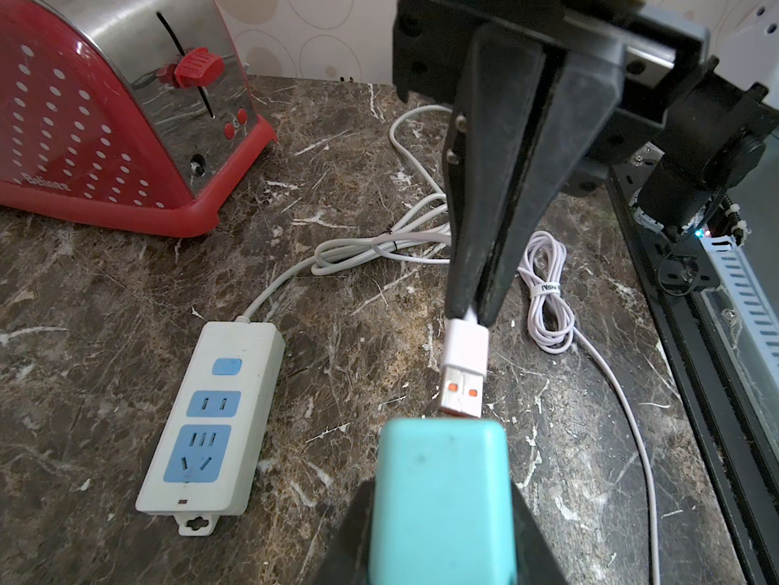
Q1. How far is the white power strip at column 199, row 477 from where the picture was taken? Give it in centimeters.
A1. 23 cm

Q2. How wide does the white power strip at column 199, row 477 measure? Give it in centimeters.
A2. 6 cm

